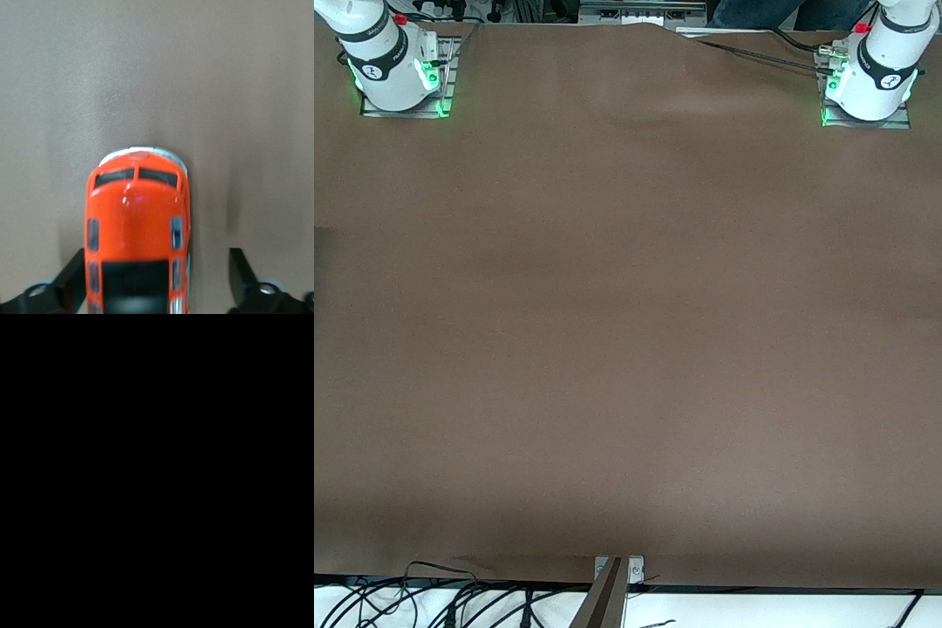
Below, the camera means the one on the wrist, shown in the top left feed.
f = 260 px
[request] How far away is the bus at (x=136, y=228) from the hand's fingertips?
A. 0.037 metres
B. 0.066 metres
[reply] B. 0.066 metres
